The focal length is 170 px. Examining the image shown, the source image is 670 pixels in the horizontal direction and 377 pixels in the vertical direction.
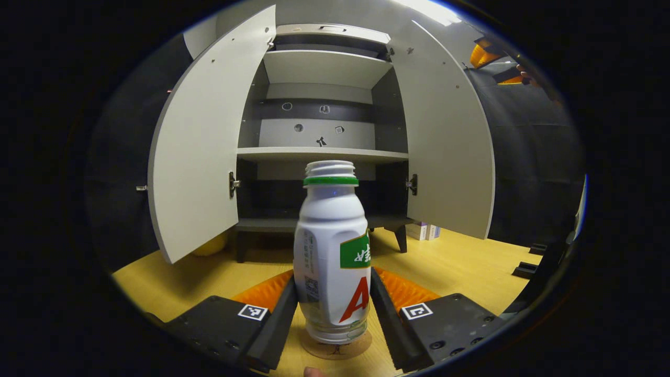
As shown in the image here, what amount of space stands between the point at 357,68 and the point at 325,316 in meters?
0.800

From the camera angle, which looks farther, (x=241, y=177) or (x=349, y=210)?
(x=241, y=177)

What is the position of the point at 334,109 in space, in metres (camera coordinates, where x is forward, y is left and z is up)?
(0.660, 0.001, 0.410)

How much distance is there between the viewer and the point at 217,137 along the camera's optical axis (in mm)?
248

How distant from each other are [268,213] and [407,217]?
1.420 ft

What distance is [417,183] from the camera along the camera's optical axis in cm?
40.6

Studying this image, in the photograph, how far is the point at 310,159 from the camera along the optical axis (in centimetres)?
47.8

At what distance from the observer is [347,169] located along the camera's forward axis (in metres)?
0.105

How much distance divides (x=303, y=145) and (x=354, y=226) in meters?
0.615

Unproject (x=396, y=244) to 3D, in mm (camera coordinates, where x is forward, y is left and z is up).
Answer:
(518, -212, -209)

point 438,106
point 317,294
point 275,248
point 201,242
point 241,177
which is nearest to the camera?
point 317,294

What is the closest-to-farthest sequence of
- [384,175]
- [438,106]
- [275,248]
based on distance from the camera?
[438,106] < [275,248] < [384,175]

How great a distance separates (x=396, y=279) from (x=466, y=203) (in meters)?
0.258

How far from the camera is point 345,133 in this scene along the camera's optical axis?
679 mm

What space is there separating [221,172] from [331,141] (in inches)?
19.07

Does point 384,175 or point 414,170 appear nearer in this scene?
point 414,170

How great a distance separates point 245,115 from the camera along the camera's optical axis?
1.320 ft

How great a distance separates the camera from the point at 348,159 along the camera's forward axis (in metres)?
0.499

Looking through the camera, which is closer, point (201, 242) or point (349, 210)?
point (349, 210)

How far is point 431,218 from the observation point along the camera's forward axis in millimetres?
349

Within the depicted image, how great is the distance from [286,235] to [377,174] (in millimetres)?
455

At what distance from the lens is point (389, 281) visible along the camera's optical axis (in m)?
0.102

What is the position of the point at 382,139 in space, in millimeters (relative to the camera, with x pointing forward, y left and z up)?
(629, -196, 236)
